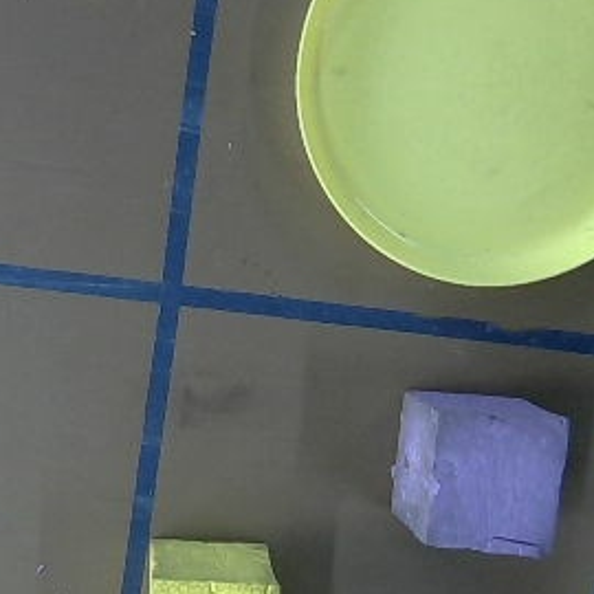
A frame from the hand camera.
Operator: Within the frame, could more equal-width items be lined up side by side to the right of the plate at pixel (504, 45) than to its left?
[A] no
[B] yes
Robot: A
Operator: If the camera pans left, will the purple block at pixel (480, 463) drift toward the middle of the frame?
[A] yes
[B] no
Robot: B
